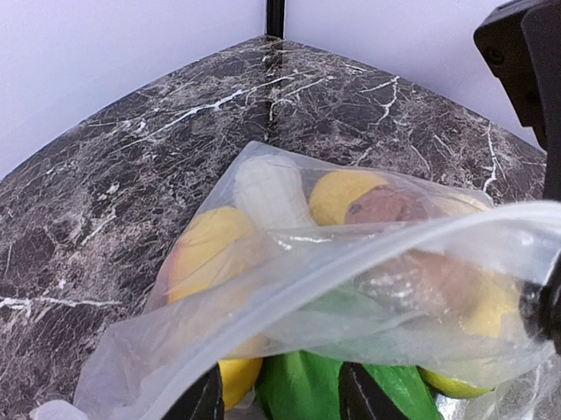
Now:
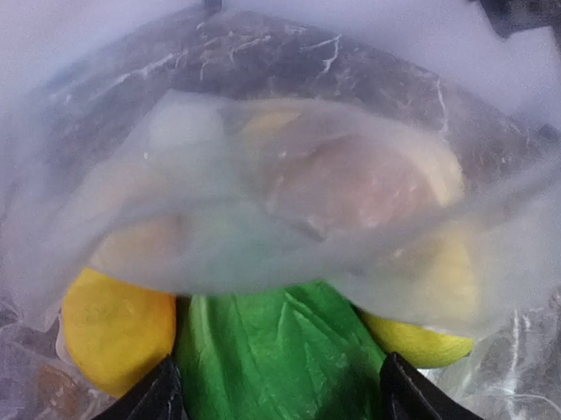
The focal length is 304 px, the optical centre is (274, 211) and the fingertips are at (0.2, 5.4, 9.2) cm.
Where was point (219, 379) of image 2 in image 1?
[308, 393]
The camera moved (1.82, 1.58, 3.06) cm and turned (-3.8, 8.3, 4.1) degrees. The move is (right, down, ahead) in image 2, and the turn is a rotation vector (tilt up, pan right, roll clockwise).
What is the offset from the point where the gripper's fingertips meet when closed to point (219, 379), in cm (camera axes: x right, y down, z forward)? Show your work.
In image 1: (308, 393)
Lens distortion: too large to triangulate
Estimated depth ≈ 8.6 cm
Right of the camera ≈ -1.8 cm
Down from the camera ≈ 5.4 cm
From the fingertips = (right, down, depth) − fingertips = (-1.8, 5.4, 8.6) − (0.2, 5.4, 9.2) = (-2.0, 0.0, -0.6) cm
Would closing now pinch that exact spot? yes
